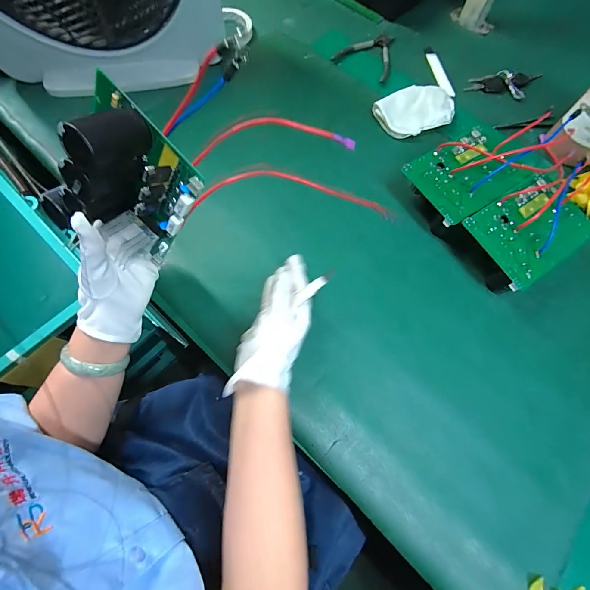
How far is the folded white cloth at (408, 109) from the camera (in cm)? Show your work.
Edge pixels: (378, 123), (451, 97)
Physical span ≈ 13.2 cm
Span in the image = √((451 - 378)² + (123 - 97)²) = 77 px
Focal length ≈ 310 px
Depth = focal length × physical span / span in the image = 310 × 13.2 / 77 = 53.1 cm
